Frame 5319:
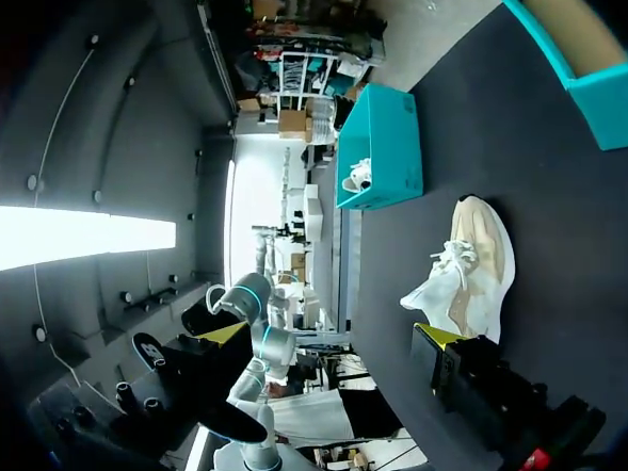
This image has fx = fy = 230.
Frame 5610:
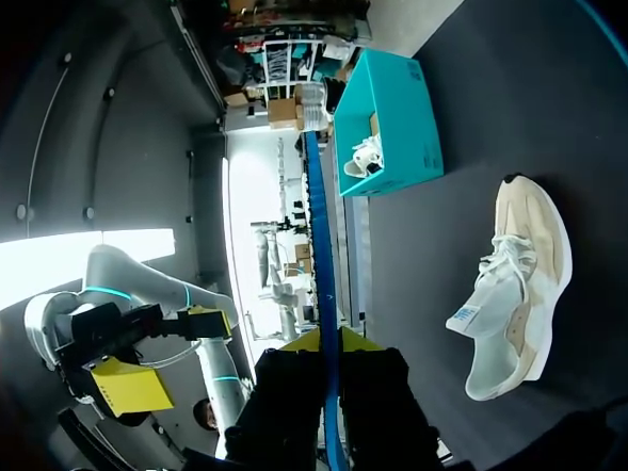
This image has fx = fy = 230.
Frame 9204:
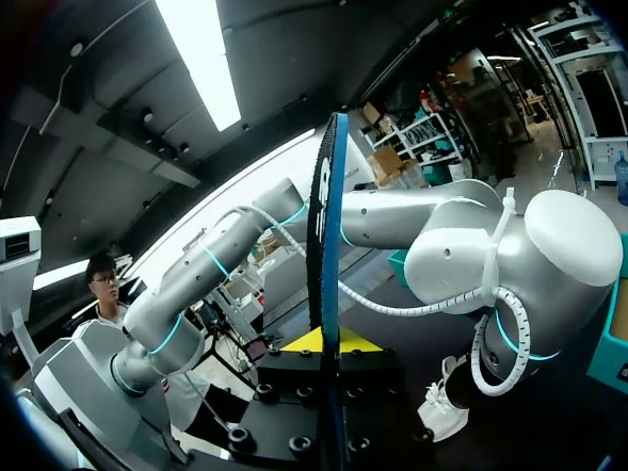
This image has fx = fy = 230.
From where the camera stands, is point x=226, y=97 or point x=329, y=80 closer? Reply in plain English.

Comparing point x=226, y=97 and point x=329, y=80, the smaller distance from the camera belongs to point x=226, y=97.

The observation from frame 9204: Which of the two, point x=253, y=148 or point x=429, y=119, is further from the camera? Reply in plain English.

Of point x=253, y=148 and point x=429, y=119, the one sitting further away is point x=253, y=148.

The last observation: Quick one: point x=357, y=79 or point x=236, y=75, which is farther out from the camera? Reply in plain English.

Ranking point x=236, y=75 and point x=357, y=79 by depth, the farther comes out as point x=357, y=79.

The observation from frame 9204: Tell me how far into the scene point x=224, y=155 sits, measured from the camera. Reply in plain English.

Point x=224, y=155 appears at a camera distance of 4.50 metres.

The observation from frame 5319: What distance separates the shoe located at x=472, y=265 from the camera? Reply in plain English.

The camera sees the shoe located at x=472, y=265 at a depth of 0.24 metres.

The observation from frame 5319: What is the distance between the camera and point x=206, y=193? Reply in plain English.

Point x=206, y=193 is at a depth of 4.74 metres.

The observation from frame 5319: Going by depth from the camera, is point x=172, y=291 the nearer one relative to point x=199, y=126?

yes

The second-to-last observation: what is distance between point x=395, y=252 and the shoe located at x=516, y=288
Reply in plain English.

distance from point x=395, y=252 to the shoe located at x=516, y=288 is roughly 0.51 metres

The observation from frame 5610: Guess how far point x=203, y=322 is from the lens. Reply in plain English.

The distance from the camera to point x=203, y=322 comes out to 0.16 metres.

